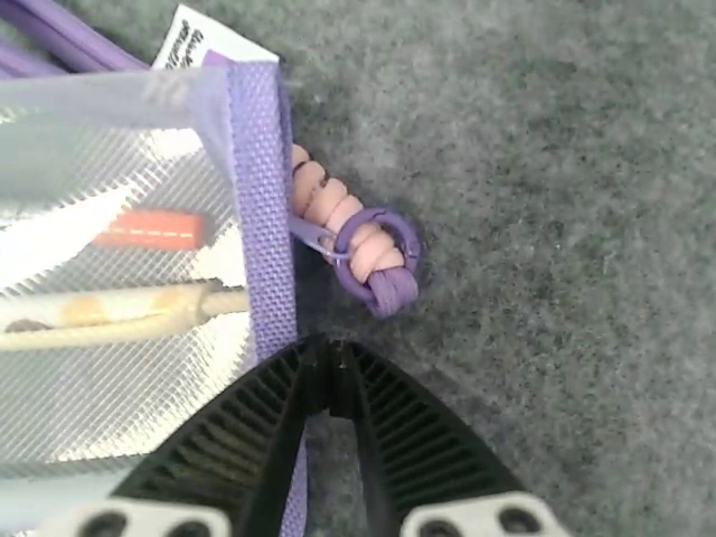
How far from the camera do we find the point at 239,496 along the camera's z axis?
7.8 centimetres

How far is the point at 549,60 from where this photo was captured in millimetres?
146

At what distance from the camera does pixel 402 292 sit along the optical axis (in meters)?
0.120

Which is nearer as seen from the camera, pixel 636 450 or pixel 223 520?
pixel 223 520

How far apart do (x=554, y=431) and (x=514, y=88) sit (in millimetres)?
96

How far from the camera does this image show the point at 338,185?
12.5 cm

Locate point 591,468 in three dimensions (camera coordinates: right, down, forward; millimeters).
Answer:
(60, 54, 137)

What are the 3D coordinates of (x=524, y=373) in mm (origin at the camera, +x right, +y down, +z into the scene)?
(42, 28, 138)

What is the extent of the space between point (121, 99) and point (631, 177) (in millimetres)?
139

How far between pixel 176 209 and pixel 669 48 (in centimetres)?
14.8

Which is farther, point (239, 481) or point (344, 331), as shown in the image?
point (344, 331)

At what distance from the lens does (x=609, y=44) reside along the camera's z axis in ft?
0.485

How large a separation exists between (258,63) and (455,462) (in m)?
0.084

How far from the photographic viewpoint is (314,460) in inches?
5.21

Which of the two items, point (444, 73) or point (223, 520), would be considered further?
point (444, 73)

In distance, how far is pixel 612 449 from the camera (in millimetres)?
138

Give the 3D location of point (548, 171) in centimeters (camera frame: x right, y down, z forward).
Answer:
(5.1, -2.8, 14.3)

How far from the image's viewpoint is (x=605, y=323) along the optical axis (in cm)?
14.0

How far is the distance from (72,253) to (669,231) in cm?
16.2

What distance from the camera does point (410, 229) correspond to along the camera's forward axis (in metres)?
0.126

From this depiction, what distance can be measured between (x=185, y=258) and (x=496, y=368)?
88 millimetres
